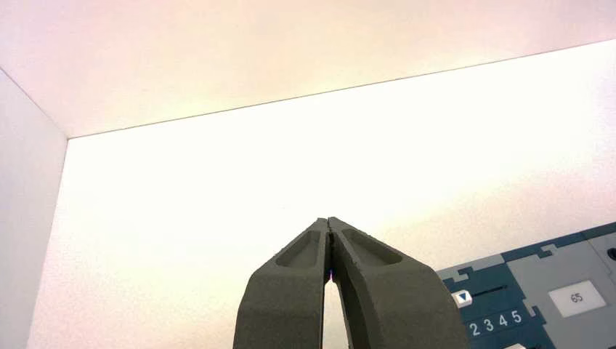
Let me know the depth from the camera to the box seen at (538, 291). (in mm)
319 mm

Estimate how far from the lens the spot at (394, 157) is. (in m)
0.439 m

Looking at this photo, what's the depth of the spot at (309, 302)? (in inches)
2.9 in

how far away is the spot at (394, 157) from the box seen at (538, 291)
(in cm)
22.0 cm

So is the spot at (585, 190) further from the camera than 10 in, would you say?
yes

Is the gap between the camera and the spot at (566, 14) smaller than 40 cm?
no

